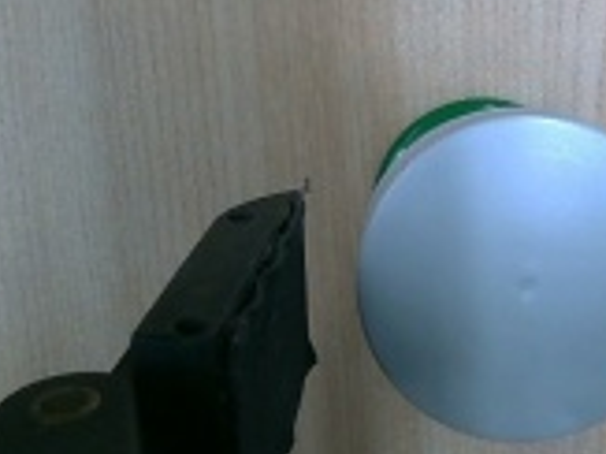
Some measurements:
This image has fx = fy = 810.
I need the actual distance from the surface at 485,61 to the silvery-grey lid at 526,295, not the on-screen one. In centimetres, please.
I get 6.1 centimetres.
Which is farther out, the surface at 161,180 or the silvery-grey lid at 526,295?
That would be the surface at 161,180.
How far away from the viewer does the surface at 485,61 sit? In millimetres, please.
Roughly 140 millimetres from the viewpoint.
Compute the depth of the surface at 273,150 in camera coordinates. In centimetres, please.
It's 14.8 centimetres away.
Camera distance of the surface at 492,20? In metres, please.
Approximately 0.138 metres.
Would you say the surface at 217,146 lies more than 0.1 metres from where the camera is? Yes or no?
Yes
